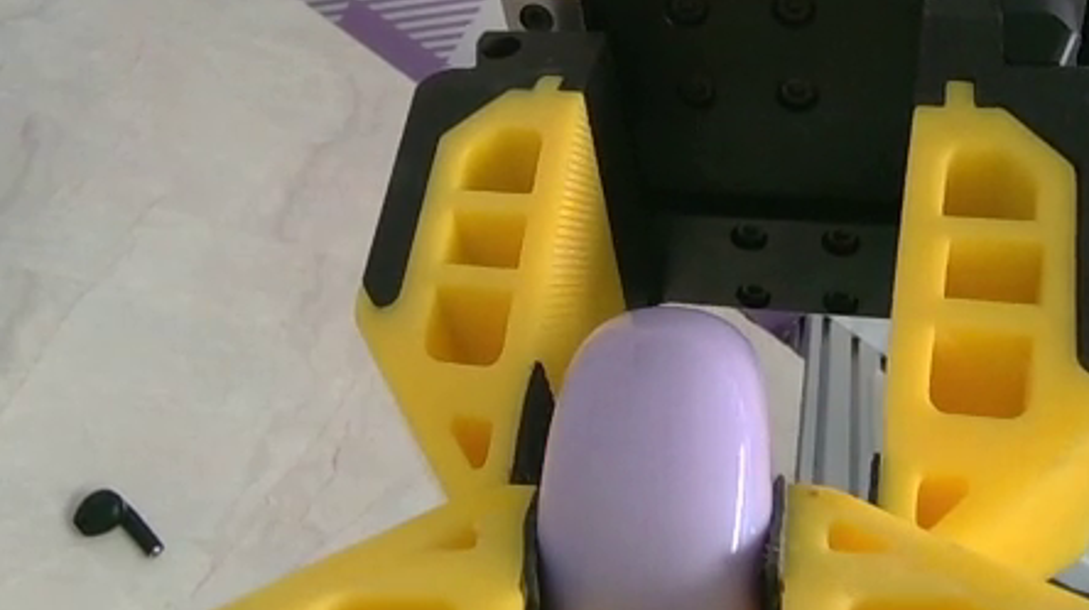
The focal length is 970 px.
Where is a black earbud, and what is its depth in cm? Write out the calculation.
Location: (104, 510)
Opposite edges: (79, 506), (151, 529)
Size in pixels = √((151 - 79)² + (529 - 506)²) = 76 px
True size ≈ 2.6 cm
Distance = focal length · true size / size in pixels = 970 · 2.6 / 76 = 33.2 cm
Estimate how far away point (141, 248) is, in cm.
44.5
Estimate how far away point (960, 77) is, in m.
0.12
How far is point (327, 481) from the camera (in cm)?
41.6
